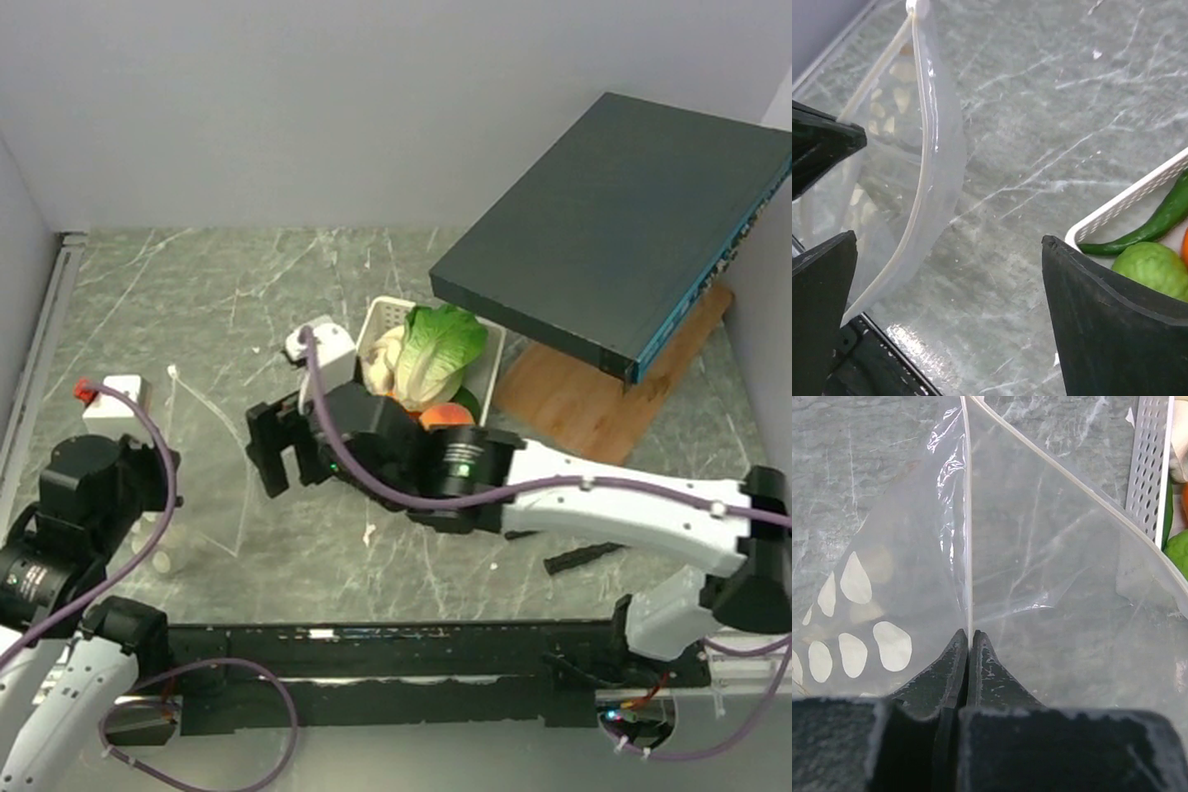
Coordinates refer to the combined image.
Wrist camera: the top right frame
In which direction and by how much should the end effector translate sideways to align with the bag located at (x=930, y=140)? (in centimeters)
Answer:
1.3 cm to the left
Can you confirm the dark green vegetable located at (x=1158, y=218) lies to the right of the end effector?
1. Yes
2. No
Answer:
1
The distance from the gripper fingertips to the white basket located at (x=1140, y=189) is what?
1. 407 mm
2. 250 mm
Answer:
2
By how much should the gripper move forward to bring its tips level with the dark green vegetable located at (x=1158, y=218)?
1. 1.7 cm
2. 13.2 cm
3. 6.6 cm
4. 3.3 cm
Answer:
2
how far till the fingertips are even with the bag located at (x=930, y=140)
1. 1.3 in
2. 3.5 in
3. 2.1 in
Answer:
2
